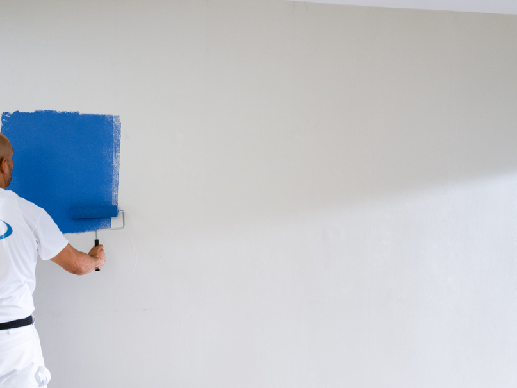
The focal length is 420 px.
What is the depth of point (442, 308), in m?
2.227
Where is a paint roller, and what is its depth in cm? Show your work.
Location: (97, 215)
Endpoints: (70, 210), (125, 224)
Apparent size = sqrt((125 - 70)^2 + (224 - 210)^2) = 57 px
Physical size ≈ 26.7 cm
Depth = focal length * physical size / apparent size = 420 * 26.7 / 57 = 196.7 cm
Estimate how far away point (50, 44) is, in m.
1.997
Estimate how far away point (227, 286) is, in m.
2.095
